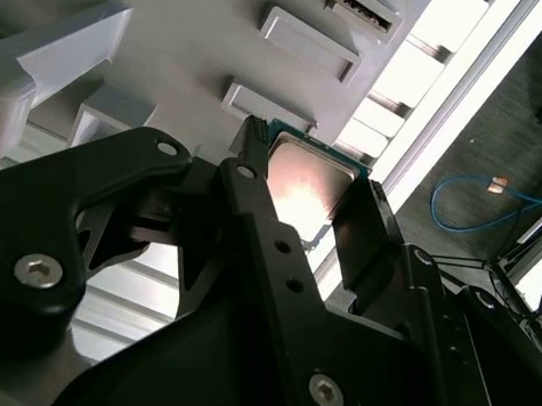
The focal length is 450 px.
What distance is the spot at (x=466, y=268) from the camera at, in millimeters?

Its depth is about 1339 millimeters.

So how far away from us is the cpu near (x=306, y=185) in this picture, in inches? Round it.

Somewhere near 6 inches.

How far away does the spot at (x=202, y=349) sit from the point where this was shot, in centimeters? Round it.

That's 7 centimeters.

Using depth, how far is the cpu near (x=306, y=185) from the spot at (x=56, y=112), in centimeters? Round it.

Roughly 20 centimeters.

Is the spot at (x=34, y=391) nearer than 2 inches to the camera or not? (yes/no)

No.

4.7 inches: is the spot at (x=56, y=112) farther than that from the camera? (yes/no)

Yes.

